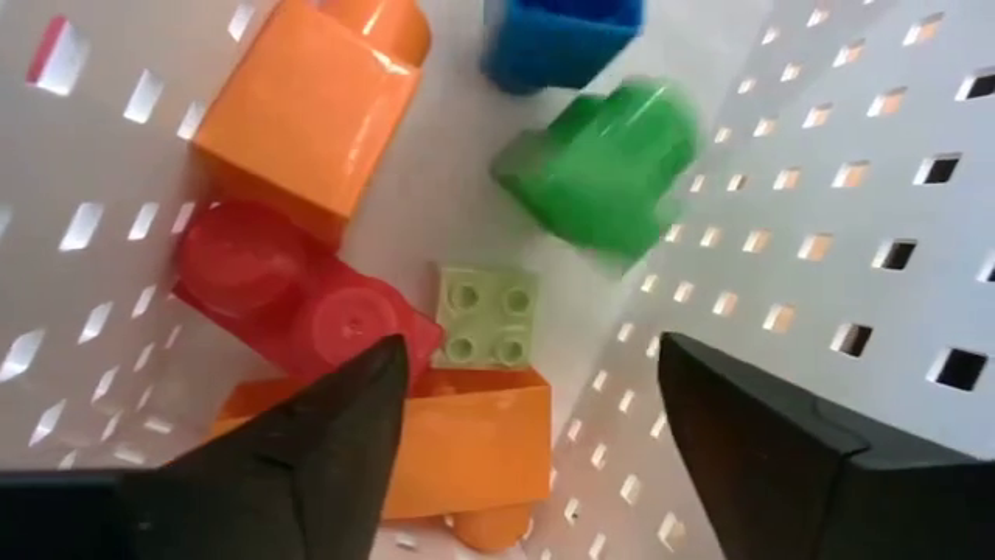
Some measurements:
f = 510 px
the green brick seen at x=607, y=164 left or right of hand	right
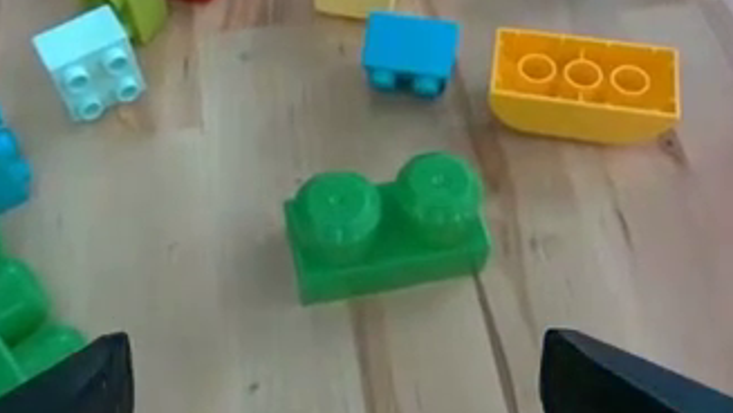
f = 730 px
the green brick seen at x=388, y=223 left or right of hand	right
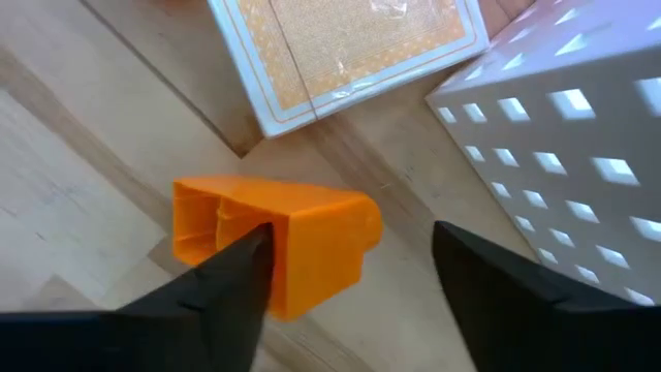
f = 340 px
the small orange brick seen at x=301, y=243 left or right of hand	left
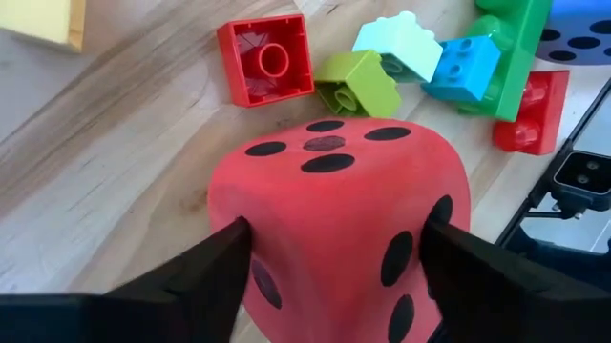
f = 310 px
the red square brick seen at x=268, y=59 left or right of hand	left
